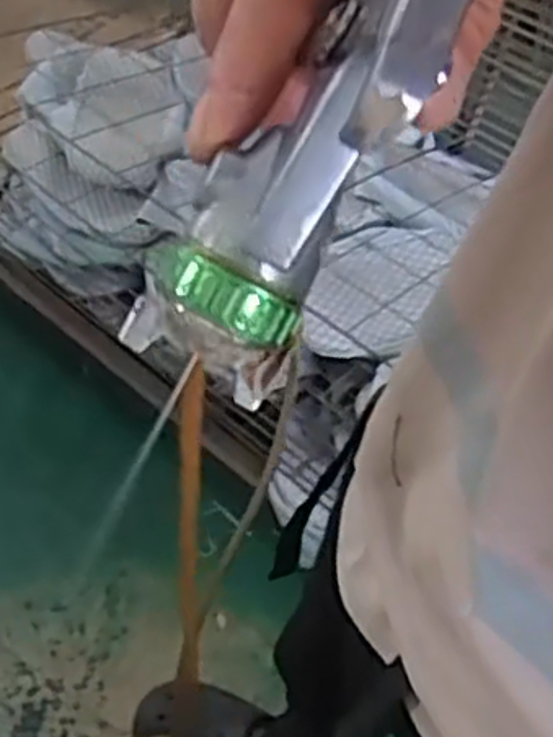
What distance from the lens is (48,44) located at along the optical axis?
166.2cm

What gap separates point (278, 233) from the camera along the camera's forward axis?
19.2 centimetres

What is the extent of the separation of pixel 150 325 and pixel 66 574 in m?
0.400

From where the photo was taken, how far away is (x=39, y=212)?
5.002 ft

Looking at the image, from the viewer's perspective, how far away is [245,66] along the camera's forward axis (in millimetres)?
196

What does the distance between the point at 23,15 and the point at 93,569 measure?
5.086 ft

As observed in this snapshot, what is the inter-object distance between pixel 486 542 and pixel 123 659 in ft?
3.620

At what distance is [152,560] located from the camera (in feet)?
5.002

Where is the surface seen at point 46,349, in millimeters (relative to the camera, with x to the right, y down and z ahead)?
(-423, -36, 1763)

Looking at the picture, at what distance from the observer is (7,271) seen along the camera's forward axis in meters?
1.645

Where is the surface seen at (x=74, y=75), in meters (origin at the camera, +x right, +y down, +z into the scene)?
(-0.334, -0.485, 1.566)

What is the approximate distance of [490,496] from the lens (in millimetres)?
413

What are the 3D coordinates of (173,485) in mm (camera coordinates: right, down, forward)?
(-166, 180, 1556)

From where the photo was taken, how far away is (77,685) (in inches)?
54.83

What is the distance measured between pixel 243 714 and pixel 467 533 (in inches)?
38.10

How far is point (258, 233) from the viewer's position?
0.192m
